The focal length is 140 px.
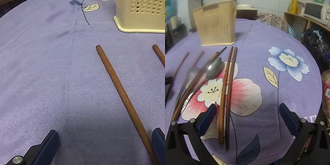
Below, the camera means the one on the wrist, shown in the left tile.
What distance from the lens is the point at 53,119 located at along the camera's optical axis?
13.3 cm

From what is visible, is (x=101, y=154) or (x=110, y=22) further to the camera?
(x=110, y=22)

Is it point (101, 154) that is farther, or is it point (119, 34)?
point (119, 34)

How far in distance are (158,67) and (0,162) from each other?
0.21 m

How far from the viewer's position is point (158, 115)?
0.12 meters

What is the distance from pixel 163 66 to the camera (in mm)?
162

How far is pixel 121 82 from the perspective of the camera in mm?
153

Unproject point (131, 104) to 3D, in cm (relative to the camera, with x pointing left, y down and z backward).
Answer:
(-4.7, 2.1, -13.3)

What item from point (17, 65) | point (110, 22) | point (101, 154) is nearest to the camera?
point (101, 154)

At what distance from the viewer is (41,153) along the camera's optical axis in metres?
0.08

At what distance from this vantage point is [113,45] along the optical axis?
194 mm

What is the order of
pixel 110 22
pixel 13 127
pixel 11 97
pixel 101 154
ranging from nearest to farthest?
pixel 101 154 → pixel 13 127 → pixel 11 97 → pixel 110 22

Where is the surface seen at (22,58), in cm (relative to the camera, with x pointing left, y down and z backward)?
(8.9, -3.6, -19.7)

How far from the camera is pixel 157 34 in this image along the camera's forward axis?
0.685 feet

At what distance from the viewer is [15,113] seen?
0.14 meters

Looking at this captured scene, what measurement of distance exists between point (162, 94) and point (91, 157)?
0.10m

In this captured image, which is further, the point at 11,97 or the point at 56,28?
the point at 56,28

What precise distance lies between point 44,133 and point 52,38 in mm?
149

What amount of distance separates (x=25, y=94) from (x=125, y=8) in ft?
0.58

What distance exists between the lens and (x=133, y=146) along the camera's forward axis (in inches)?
4.28

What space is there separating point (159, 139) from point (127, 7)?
180mm

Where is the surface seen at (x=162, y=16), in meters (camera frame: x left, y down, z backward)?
(-0.124, -0.110, -0.188)

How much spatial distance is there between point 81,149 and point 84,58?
111mm
